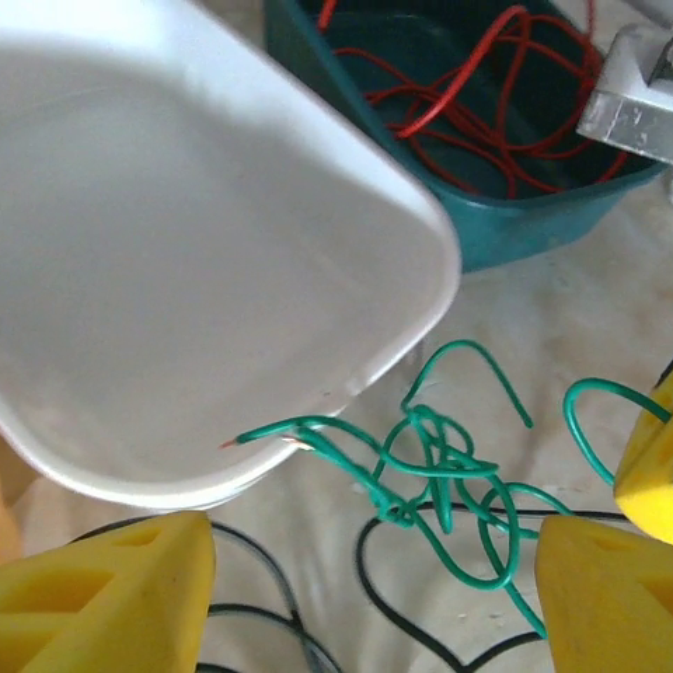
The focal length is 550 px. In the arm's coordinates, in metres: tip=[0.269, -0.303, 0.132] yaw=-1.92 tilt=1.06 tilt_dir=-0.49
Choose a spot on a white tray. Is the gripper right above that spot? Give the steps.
White tray: pixel (181, 260)
Going straight down, the gripper lands at: (291, 622)
Error right in the image ≈ -0.064 m
Error up in the image ≈ 0.146 m
Image right, in the arm's axes = (cos(yaw), sin(yaw)) = (cos(-1.92), sin(-1.92)) = (-0.342, -0.940)
Image up, in the arm's axes = (-sin(yaw), cos(yaw)) = (0.940, -0.342)
Move = error right × image right + error up × image up = -0.064 × (-0.342, -0.940) + 0.146 × (0.940, -0.342) = (0.159, 0.010) m
New position = tip + move = (0.269, -0.303) + (0.159, 0.010) = (0.428, -0.293) m
Distance to move = √(0.159² + 0.010²) = 0.159 m
Lined up (within 0.02 m)? 0.159 ≥ 0.02, so no
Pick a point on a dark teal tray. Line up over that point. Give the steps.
Dark teal tray: pixel (422, 35)
Going straight down, the gripper lands at: (291, 622)
Error right in the image ≈ 0.059 m
Error up in the image ≈ 0.373 m
Image right, in the arm's axes = (cos(yaw), sin(yaw)) = (cos(-1.92), sin(-1.92)) = (-0.342, -0.940)
Image up, in the arm's axes = (-sin(yaw), cos(yaw)) = (0.940, -0.342)
Move = error right × image right + error up × image up = 0.059 × (-0.342, -0.940) + 0.373 × (0.940, -0.342) = (0.330, -0.183) m
New position = tip + move = (0.269, -0.303) + (0.330, -0.183) = (0.599, -0.486) m
Distance to move = √(0.330² + (-0.183)²) = 0.377 m
Lined up to begin with (within 0.02 m)? 0.377 ≥ 0.02, so no
